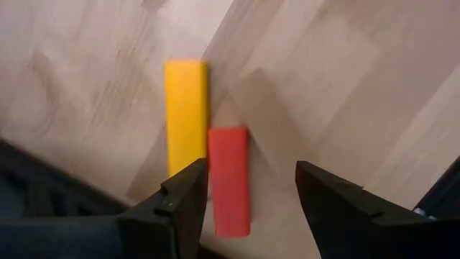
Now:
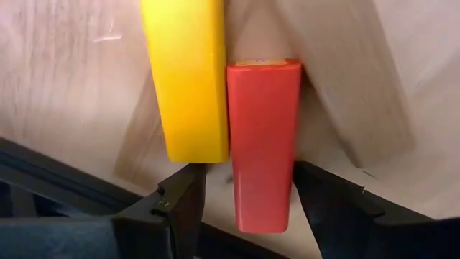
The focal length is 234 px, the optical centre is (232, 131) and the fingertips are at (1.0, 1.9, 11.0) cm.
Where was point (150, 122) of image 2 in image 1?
[156, 162]
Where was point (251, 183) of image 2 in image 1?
[224, 202]
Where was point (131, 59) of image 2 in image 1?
[152, 122]
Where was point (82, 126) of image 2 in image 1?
[112, 162]
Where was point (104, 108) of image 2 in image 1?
[129, 151]
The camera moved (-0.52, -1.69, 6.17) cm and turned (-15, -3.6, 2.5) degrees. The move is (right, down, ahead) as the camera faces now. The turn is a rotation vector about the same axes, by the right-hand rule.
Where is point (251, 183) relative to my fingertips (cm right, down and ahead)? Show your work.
In image 1: (224, 202)
Lens distortion: small
With the camera's turn undone = (224, 202) rotated by (15, 3.6, -2.5) degrees = (240, 139)
Parallax in y = 139 - 183 = -44 px
Pixels from centre = 139 - 131 = 8 px
Depth = (focal length * move down - pixels from centre * move ahead) / parallax = (234 * (-1.69) - 8 * 6.17) / (-44) = (-395.46 - 49.36) / (-44) = -444.82 / (-44) = 10.1 cm
Right of the camera = (x - centre x) * depth / focal length = (251 - 232) * 10.1 / 234 = 0.8 cm
Down from the camera = (y - centre y) * depth / focal length = (183 - 131) * 10.1 / 234 = 2.2 cm
From the fingertips = (right, down, depth) - fingertips = (0.8, 2.2, 10.1) - (1.0, 1.9, 11.0) = (-0.2, 0.3, -0.9) cm
Would closing now pinch that exact spot? yes
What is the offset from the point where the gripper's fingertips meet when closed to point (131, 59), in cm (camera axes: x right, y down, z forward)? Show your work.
In image 1: (152, 122)
Lens distortion: small
With the camera's turn undone = (152, 122) rotated by (15, 3.6, -2.5) degrees = (163, 63)
Parallax in x = 163 - 131 = 32 px
Pixels from centre = 163 - 232 = -69 px
Depth = (focal length * move right - pixels from centre * move ahead) / parallax = (234 * (-0.52) - (-69) * 6.17) / 32 = (-121.68 - (-425.73)) / 32 = 304.05 / 32 = 9.5 cm
Right of the camera = (x - centre x) * depth / focal length = (131 - 232) * 9.5 / 234 = -4.1 cm
Down from the camera = (y - centre y) * depth / focal length = (59 - 131) * 9.5 / 234 = -2.9 cm
From the fingertips = (right, down, depth) - fingertips = (-4.1, -2.9, 9.5) - (1.0, 1.9, 11.0) = (-5.1, -4.8, -1.5) cm
Would closing now pinch that exact spot? no
